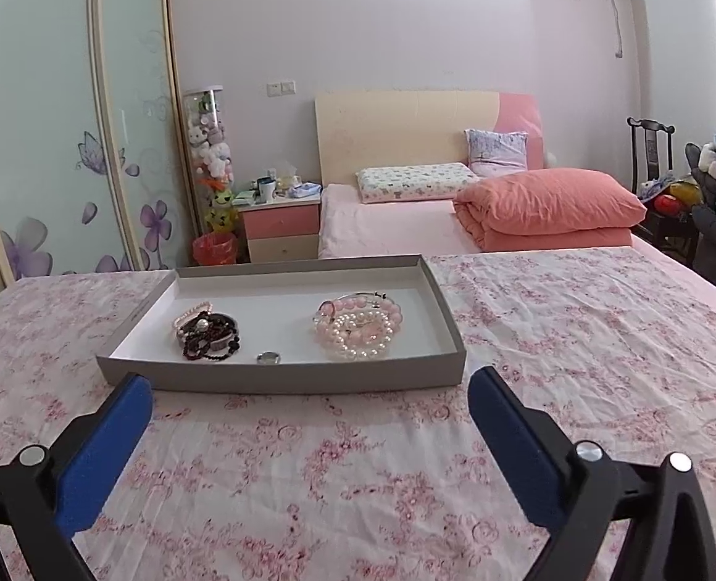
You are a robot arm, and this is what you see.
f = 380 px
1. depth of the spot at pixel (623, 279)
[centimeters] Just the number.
44.1
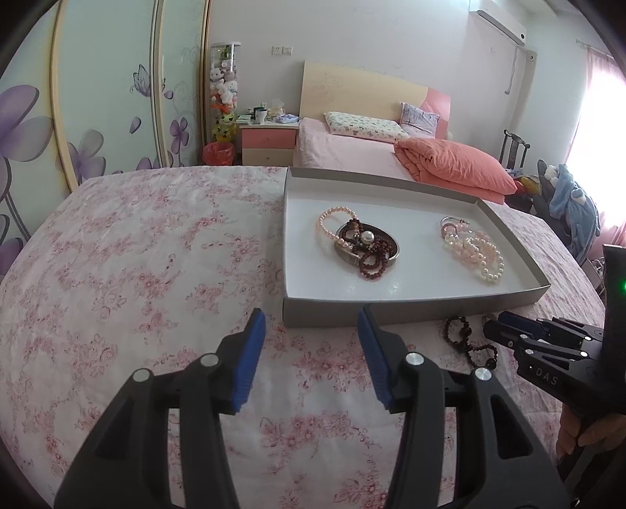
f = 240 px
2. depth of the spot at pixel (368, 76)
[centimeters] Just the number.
162.7
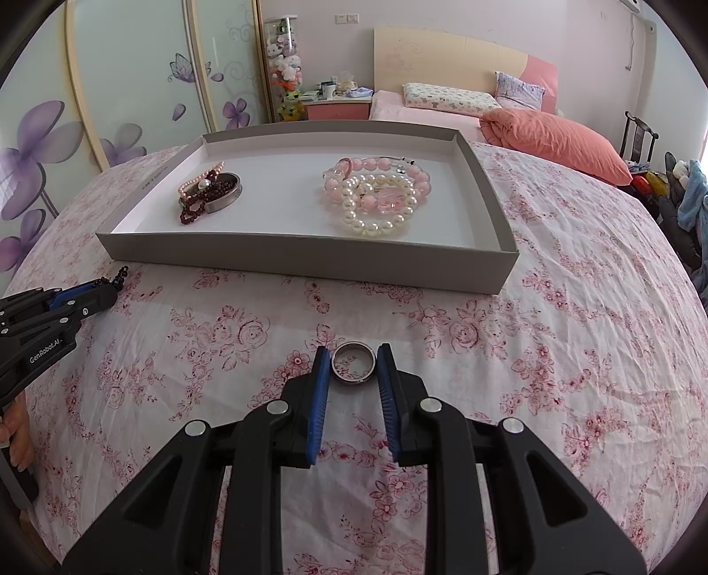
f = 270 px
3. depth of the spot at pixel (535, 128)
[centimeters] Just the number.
75.9
